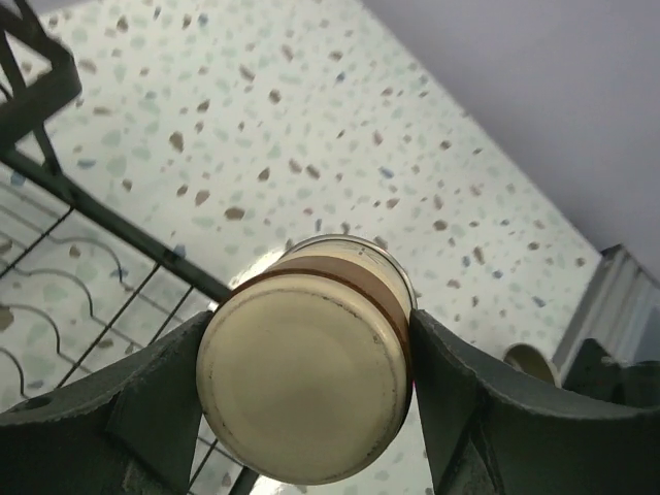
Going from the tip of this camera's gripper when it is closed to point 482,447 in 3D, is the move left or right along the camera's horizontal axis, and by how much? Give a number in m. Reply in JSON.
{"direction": "right", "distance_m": 0.036}

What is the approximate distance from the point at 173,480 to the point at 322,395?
0.044m

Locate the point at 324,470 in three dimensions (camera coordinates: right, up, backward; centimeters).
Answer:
(-0.4, -6.3, -11.5)

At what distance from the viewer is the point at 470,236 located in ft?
1.795

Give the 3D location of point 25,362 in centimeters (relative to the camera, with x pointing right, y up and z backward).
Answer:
(-25.3, -9.1, -32.2)

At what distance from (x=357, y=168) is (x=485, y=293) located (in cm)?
23.2

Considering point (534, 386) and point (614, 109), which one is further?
point (614, 109)

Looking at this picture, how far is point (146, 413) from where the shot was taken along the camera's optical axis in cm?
8.9

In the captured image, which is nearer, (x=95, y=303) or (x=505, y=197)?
(x=95, y=303)

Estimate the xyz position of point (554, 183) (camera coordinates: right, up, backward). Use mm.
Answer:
(358, 111, -657)

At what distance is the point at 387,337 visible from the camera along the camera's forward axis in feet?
0.369

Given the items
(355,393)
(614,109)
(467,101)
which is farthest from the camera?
(467,101)

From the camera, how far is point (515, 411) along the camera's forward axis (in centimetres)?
6.3

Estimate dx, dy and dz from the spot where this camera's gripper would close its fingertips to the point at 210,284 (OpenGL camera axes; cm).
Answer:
(-10.0, -0.4, -19.8)

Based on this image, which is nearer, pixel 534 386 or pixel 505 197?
pixel 534 386

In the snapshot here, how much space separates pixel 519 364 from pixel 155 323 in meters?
0.378

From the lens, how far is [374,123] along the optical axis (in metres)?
0.555

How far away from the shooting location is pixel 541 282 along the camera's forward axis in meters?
0.567

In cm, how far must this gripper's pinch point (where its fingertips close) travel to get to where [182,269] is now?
23.2

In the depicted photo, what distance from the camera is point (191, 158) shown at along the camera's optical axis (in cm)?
43.8

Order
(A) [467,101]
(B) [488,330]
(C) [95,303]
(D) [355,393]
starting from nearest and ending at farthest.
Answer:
1. (D) [355,393]
2. (C) [95,303]
3. (B) [488,330]
4. (A) [467,101]

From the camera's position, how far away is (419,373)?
12.8cm

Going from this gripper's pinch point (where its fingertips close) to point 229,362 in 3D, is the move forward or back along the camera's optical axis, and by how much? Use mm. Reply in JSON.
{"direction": "back", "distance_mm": 29}

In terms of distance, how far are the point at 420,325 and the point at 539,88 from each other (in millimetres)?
598

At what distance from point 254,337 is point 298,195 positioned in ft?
1.194

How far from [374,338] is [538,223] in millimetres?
581

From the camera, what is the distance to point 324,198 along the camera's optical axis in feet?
1.580
